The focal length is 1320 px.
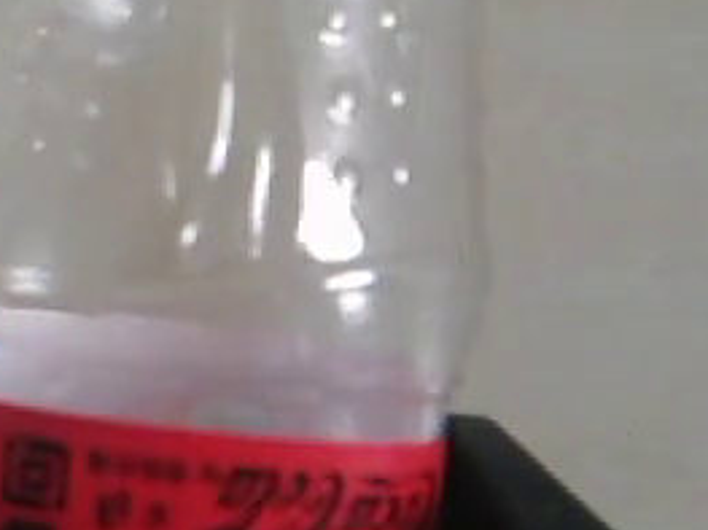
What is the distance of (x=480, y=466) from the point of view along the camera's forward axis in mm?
105

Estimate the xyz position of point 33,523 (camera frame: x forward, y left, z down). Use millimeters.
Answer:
(86, 21, 17)

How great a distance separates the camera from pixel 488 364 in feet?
1.606

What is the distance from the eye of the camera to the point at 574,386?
481 millimetres

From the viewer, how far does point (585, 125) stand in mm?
518

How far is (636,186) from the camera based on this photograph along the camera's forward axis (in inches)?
19.86

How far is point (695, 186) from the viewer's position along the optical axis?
500 mm

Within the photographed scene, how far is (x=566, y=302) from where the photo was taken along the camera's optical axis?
49.3cm

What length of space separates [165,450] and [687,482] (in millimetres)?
401

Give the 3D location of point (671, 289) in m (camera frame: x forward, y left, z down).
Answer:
(0.488, -0.109, 0.008)

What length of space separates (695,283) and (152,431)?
424mm

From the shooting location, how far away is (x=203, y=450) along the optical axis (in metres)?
0.084

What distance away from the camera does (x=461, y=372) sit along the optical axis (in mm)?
479

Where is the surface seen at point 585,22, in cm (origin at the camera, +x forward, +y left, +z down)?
(53.5, -8.9, -9.5)
